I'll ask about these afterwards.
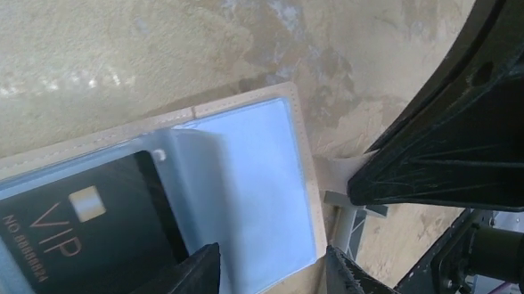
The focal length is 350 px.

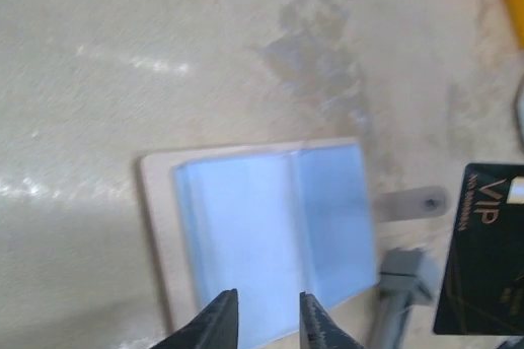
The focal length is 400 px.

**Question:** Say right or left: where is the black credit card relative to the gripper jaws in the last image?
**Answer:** Right.

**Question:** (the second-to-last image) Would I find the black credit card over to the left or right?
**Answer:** Left.

